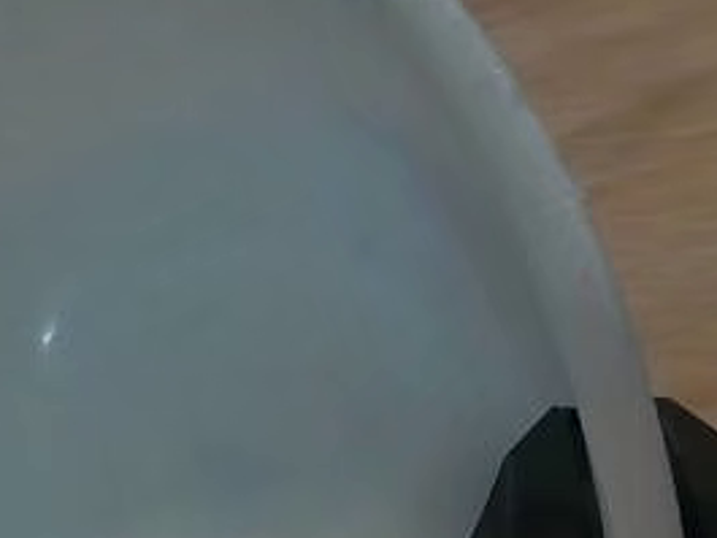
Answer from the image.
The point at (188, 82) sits twelve centimetres from the camera.
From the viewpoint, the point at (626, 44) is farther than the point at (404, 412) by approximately twenty centimetres.
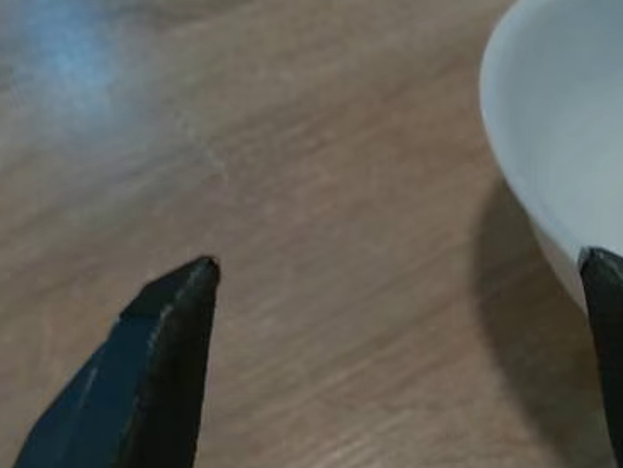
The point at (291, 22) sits twenty-eight centimetres from the camera.
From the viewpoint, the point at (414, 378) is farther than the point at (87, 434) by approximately ten centimetres.
